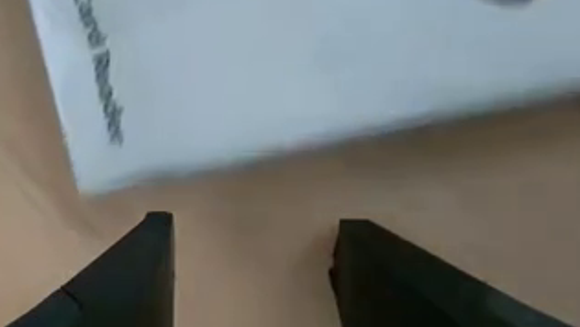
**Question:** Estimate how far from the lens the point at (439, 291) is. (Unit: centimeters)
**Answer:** Approx. 7.7 cm

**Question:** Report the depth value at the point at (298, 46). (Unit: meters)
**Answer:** Approx. 0.102 m

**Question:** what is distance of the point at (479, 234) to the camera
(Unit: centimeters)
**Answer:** Approx. 10.0 cm

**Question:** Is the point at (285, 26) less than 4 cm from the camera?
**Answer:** No

